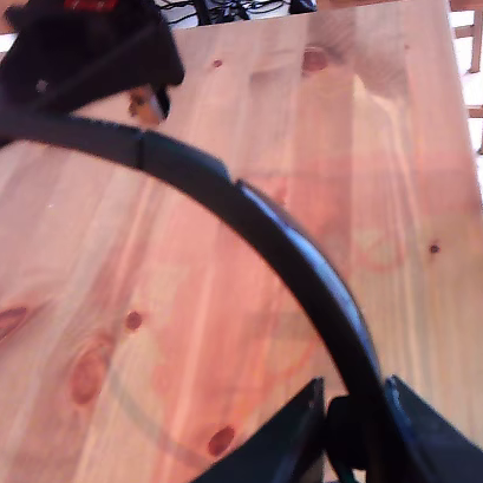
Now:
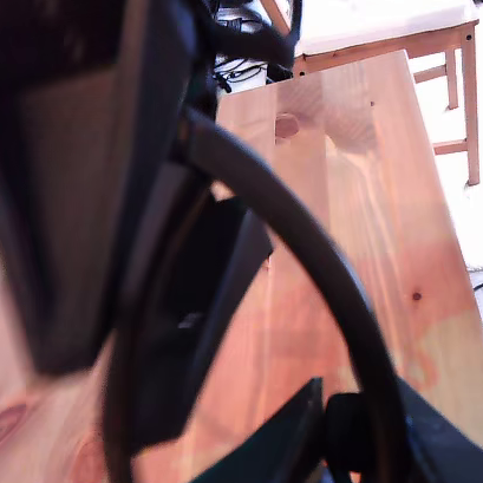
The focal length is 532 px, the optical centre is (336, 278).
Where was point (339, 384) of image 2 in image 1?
hidden
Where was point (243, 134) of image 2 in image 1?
[268, 62]
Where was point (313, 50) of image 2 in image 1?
out of view
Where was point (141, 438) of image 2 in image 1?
moved
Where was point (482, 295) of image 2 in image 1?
hidden
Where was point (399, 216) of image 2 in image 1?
[424, 166]
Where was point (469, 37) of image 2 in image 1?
out of view
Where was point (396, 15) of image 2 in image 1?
out of view
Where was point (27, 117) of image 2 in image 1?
moved
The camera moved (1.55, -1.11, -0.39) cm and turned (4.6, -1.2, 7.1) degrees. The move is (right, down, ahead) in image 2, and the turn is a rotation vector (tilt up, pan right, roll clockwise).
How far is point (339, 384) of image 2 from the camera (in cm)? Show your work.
Match in image 1: hidden, so can't triangulate
Depth ≈ 30.6 cm
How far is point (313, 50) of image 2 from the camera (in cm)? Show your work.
Match in image 1: out of view, so can't triangulate
Depth ≈ 112.6 cm
